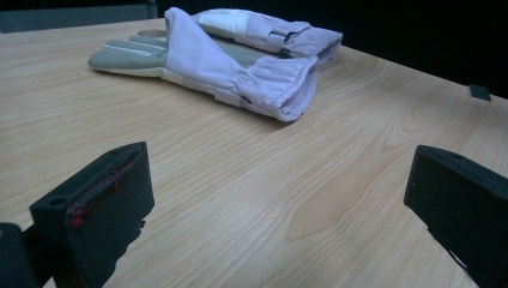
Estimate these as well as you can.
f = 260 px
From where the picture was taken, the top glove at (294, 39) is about thirty-six centimetres away.
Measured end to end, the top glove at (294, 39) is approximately twenty-three centimetres.
